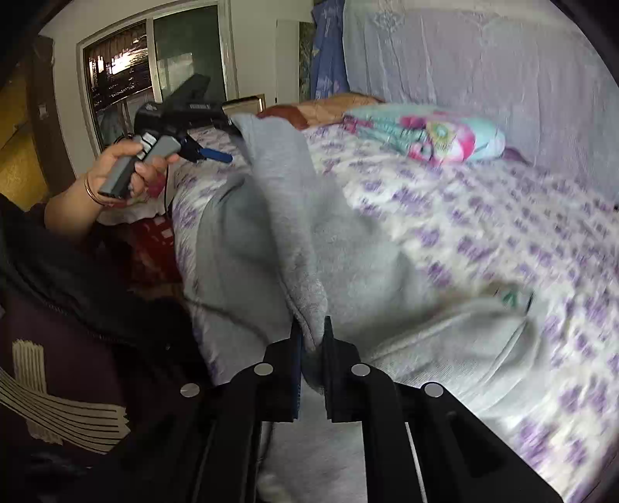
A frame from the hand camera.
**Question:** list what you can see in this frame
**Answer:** A bed with a patterned sheet, grey clothing, a folded teal and pink cloth item, a window, a person's hand holding a handheld gripper device, and the black gripper jaws in front.

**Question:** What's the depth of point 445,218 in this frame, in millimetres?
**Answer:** ~362mm

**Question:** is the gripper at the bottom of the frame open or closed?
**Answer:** It's nearly closed, with just a narrow gap between the jaws and grey fabric at the tips.

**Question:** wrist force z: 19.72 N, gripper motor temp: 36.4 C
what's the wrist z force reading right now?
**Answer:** Wrist z force is 19.72 N.

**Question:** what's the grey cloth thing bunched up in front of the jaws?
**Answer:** It's a grey garment, probably a sweatshirt or similar.

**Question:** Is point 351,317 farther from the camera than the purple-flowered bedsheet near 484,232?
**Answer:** No

